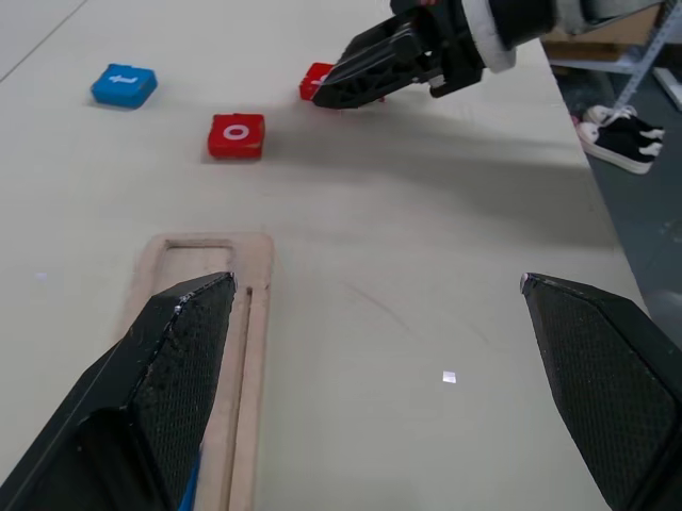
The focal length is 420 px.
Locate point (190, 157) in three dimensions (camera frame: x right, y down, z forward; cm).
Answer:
(-8.8, -5.8, 24.4)

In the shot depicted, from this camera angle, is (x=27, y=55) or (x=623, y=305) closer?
(x=623, y=305)

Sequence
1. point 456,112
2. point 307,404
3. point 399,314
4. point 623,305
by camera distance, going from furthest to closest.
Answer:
point 456,112, point 399,314, point 307,404, point 623,305

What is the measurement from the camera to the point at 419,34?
220 millimetres

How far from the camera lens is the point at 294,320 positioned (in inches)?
7.19

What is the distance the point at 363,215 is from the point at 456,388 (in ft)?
0.324

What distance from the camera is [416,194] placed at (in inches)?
9.24

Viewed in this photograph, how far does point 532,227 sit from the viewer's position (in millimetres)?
226

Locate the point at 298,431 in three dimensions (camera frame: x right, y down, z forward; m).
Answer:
(-0.016, 0.065, 0.155)

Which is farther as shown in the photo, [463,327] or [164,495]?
[463,327]

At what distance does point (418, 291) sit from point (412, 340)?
0.084ft

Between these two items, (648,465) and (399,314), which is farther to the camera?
(399,314)

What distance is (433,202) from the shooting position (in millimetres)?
232

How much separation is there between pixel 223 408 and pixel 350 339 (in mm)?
57

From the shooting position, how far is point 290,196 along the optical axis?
0.749 ft

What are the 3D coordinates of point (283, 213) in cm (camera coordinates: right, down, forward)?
(-3.0, -2.3, 22.1)

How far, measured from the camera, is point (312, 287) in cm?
19.4

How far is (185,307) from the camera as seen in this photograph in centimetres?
7.5

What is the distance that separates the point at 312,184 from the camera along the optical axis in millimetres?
235

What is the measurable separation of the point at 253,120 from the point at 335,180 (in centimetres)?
6.5

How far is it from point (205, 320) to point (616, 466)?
0.077 m

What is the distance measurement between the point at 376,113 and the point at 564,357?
227 mm

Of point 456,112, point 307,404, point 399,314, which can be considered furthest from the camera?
point 456,112
